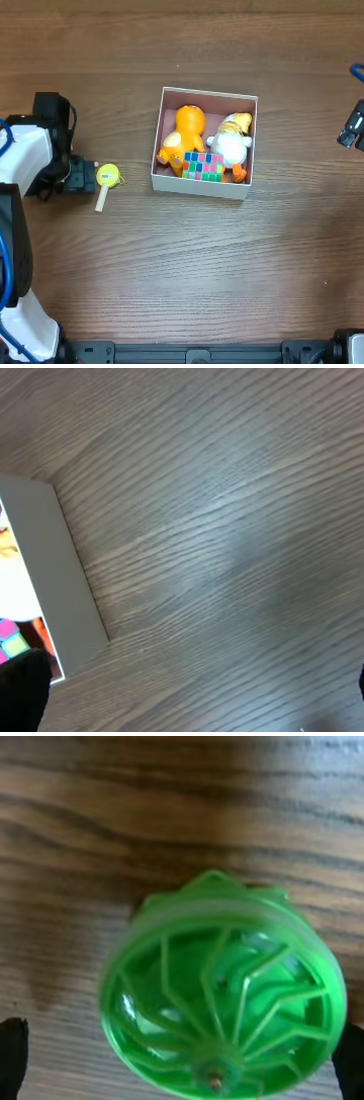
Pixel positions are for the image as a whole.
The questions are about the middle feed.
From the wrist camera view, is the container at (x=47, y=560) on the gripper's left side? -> Yes.
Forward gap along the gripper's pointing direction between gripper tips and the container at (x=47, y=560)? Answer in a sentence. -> Moving straight along its axis, the tool tip reaches the level of the container at (x=47, y=560) after 20.2 centimeters.
